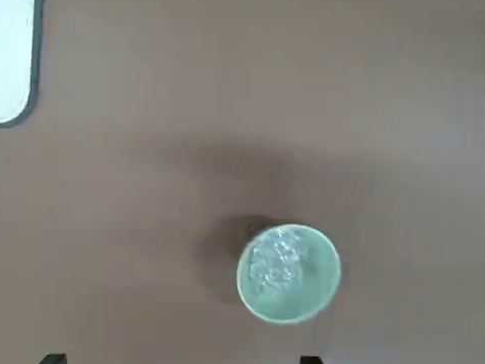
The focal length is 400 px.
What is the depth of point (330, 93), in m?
0.447
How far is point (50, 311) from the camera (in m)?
0.484
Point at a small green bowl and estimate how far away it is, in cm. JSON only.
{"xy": [312, 295], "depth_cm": 49.0}
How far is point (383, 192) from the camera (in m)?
0.486
